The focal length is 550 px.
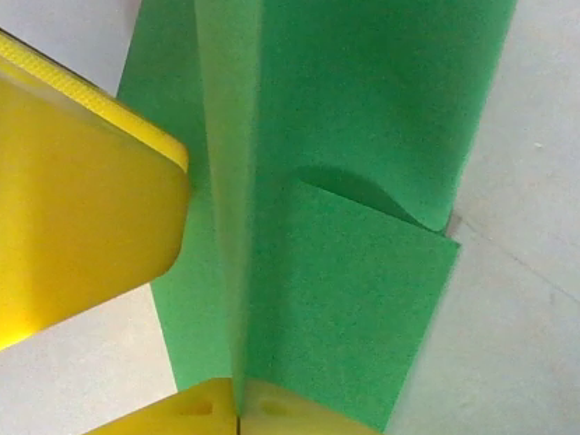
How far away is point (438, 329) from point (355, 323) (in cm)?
1.4

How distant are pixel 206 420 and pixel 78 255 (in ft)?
0.098

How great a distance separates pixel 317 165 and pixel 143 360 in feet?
0.261

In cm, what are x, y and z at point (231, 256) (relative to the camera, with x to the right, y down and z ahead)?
(-1.2, 0.8, 11.4)

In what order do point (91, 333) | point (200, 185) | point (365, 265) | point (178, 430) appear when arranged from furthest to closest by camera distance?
point (91, 333) → point (200, 185) → point (365, 265) → point (178, 430)

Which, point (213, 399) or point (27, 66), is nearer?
point (213, 399)

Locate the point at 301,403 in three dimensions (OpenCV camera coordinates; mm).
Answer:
(2, 27, 82)

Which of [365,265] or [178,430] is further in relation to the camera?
[365,265]

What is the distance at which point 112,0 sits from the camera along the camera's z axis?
0.523ft

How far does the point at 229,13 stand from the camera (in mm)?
112

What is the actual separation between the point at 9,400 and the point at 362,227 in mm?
173

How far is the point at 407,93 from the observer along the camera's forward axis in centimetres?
9.4

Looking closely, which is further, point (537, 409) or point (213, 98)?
point (213, 98)

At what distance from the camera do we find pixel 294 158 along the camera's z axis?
0.103 m

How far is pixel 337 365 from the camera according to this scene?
4.02 inches

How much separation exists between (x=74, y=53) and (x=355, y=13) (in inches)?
4.49

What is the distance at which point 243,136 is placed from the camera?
10.8 cm

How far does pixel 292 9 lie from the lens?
10.1 cm

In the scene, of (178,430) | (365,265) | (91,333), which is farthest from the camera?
(91,333)

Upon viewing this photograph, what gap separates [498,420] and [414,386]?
0.55 inches

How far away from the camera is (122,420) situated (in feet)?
0.243

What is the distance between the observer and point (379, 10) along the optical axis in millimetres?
94

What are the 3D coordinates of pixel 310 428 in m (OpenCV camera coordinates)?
(0.003, 0.028, 0.074)
